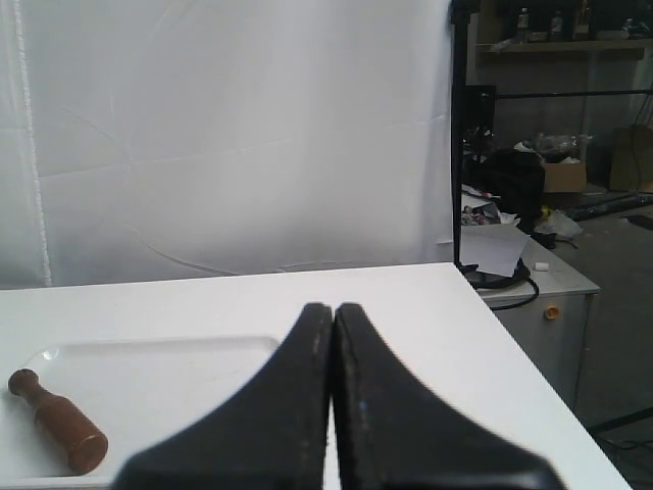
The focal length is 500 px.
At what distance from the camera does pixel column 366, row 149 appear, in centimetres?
It's roughly 75.3 cm from the lens.
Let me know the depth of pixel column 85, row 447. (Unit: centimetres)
About 38.9 cm from the camera.
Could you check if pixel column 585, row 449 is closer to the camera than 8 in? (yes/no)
No.
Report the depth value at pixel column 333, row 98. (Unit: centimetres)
Looks like 72.7 cm.
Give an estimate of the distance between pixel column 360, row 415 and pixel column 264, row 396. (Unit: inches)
Estimated: 0.6 in.
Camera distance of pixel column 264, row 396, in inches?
Maybe 2.9 in.
